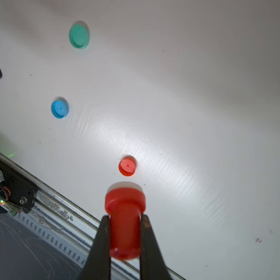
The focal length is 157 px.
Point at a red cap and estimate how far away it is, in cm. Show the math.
Position in the image: (127, 166)
Opposite edges: (124, 175), (131, 156)
Apparent span = √((131 - 124)² + (175 - 156)²) = 20 px
Actual span ≈ 3.1 cm
Depth = focal length × actual span / apparent span = 157 × 3.1 / 20 = 24.3 cm
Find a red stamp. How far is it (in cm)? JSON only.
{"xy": [125, 201], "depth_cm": 9.5}
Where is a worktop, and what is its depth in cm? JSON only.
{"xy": [212, 121], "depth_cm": 19.2}
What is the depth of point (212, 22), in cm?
16.6
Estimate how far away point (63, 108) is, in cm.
23.7
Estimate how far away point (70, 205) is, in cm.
28.8
